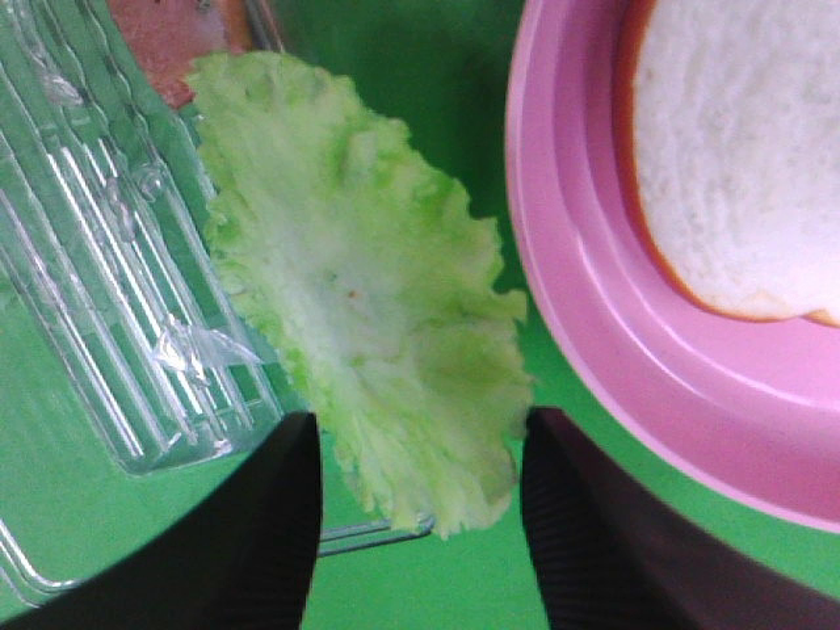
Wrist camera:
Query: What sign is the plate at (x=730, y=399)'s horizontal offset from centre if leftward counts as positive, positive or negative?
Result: negative
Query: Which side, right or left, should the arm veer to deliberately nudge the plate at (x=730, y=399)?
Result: right
